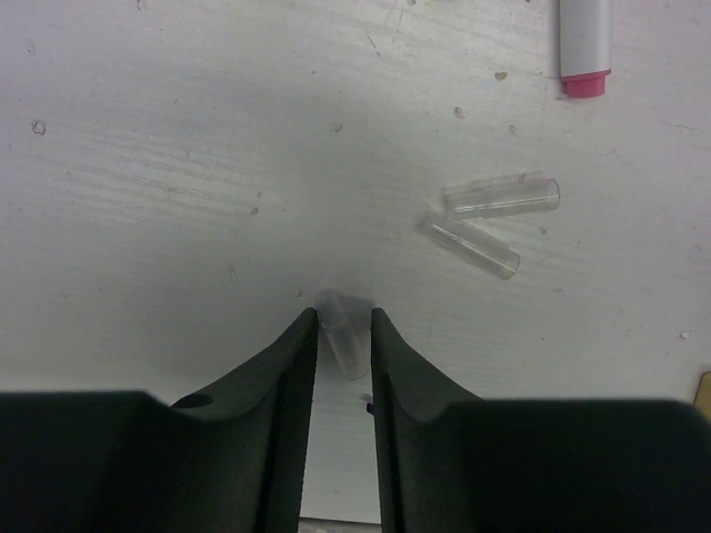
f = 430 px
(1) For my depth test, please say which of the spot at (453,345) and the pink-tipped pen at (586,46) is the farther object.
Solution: spot at (453,345)
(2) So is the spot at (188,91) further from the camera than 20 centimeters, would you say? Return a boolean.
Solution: false
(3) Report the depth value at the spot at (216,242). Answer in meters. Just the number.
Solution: 0.140
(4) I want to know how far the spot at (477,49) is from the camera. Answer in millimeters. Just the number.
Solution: 123
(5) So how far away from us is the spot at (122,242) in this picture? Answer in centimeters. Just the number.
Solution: 13.8
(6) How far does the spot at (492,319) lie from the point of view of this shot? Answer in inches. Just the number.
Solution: 6.1
